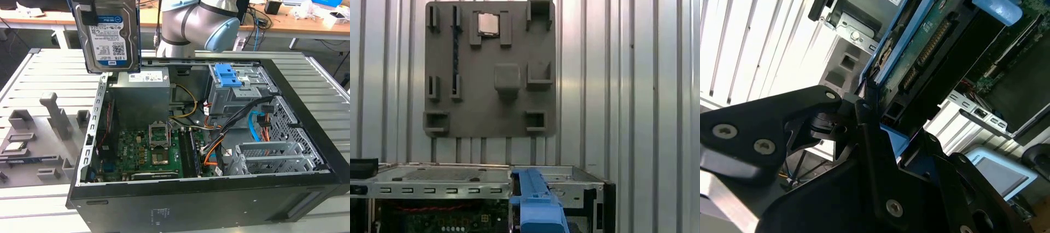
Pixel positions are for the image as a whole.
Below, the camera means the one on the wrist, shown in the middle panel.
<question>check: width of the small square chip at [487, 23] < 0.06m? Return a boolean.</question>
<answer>true</answer>
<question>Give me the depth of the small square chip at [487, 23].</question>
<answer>approximately 0.448m</answer>
